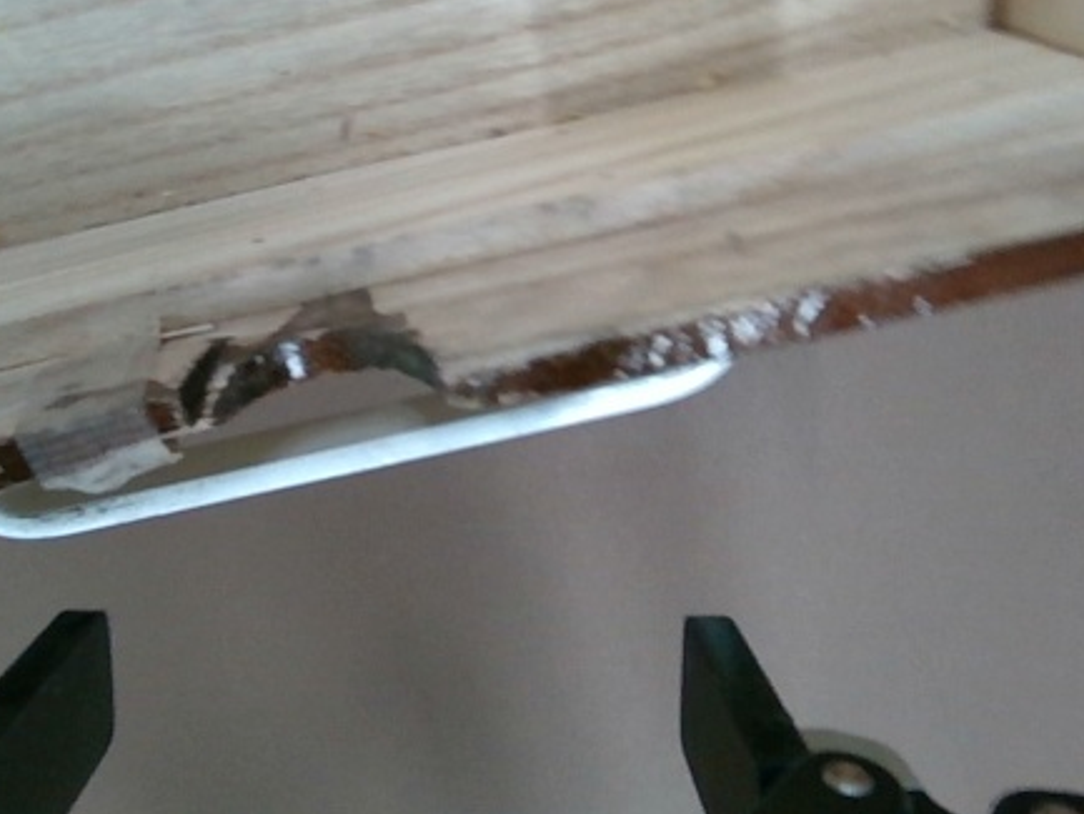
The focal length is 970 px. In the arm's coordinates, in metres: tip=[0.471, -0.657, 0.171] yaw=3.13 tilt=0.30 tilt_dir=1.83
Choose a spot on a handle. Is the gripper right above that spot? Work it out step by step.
Handle: at (411, 432)
Where the gripper would land: (378, 295)
Gap right in the picture ~ 0.006 m
Gap up in the picture ~ 0.023 m, ignoring height (the point only appears below the landing spot because of the viewpoint)
Picture right, in the arm's axes = (cos(yaw), sin(yaw)) = (cos(3.13), sin(3.13)) = (-1.000, 0.012)
Picture up, in the arm's axes = (-sin(yaw), cos(yaw)) = (-0.012, -1.000)
Move = gap right * picture right + gap up * picture up = 0.006 * (-1.000, 0.012) + 0.023 * (-0.012, -1.000) = (-0.006, -0.023) m
New position = tip + move = (0.471, -0.657) + (-0.006, -0.023) = (0.465, -0.680) m
Length of the move = sqrt((-0.006)**2 + (-0.023)**2) = 0.024 m
Lined up (within 0.02 m)? 0.024 >= 0.02, so no
